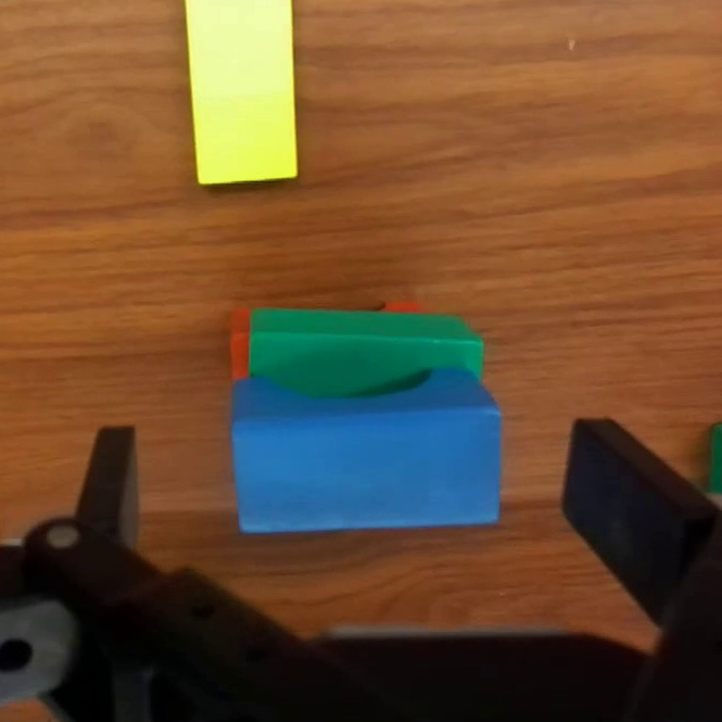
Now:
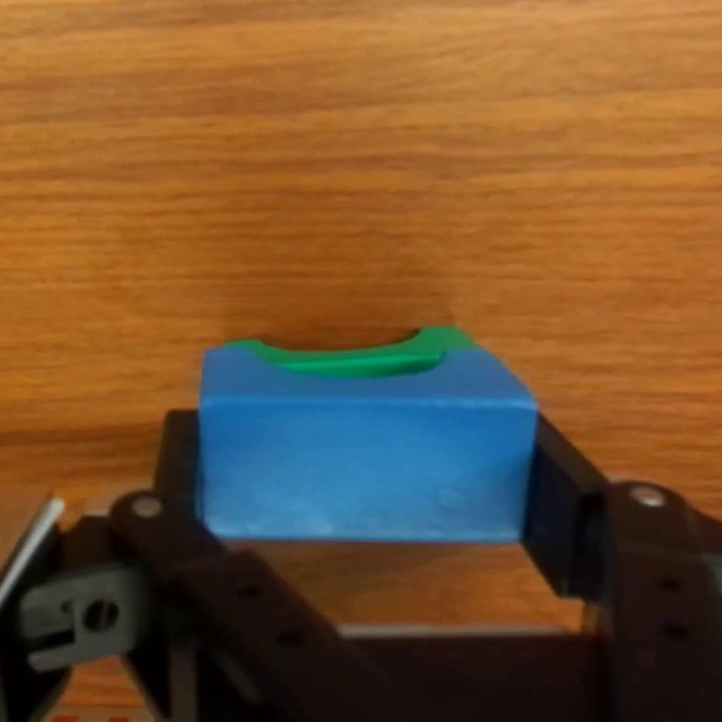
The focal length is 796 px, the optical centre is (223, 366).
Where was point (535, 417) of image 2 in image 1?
moved
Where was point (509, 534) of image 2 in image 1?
moved
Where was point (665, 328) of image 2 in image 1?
out of view
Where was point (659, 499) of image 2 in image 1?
on the gripper
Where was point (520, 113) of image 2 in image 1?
out of view
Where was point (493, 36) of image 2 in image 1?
out of view
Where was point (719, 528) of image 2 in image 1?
on the gripper
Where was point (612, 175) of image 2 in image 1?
out of view
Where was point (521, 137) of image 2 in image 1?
out of view
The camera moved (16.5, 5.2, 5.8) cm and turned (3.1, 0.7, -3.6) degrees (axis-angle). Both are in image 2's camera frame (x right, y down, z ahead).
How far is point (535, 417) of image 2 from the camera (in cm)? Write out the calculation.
In image 1: it moved, so can't triangulate
Depth by eye ≈ 14.7 cm
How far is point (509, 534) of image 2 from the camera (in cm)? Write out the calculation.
In image 1: it moved, so can't triangulate
Depth by eye ≈ 15.3 cm
